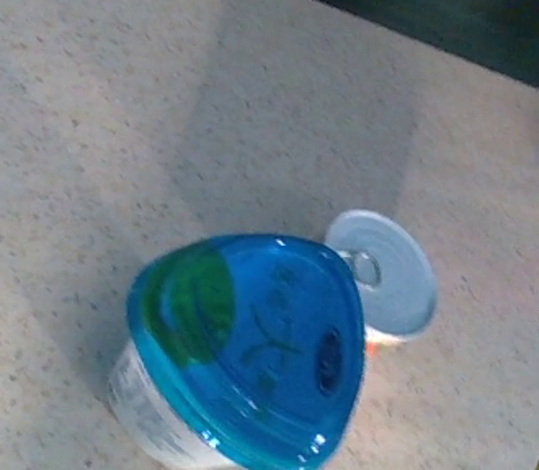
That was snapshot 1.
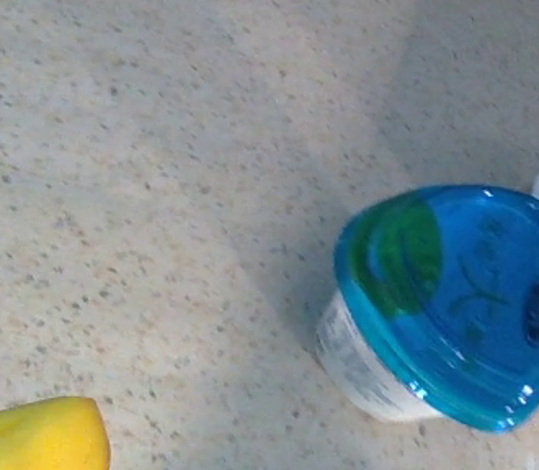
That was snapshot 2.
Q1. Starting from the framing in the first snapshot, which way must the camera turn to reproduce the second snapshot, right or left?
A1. left

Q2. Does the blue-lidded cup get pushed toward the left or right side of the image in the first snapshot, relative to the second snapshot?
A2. left

